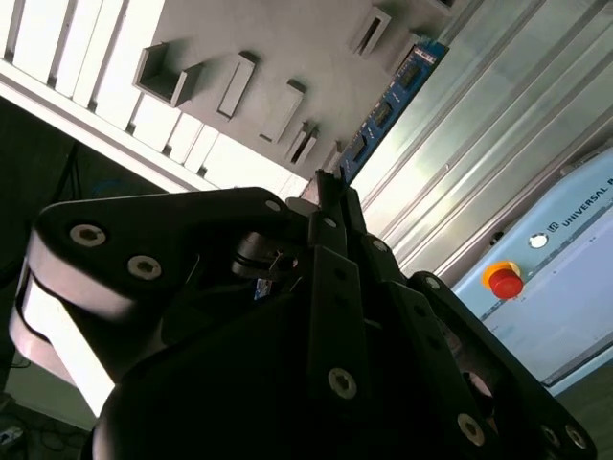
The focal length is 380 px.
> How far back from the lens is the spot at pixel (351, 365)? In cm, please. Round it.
7 cm
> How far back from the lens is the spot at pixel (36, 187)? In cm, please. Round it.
132 cm
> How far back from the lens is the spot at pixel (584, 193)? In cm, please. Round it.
33 cm
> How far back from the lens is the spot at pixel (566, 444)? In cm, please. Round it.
8 cm
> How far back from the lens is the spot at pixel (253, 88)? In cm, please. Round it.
34 cm
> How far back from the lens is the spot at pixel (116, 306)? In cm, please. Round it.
7 cm
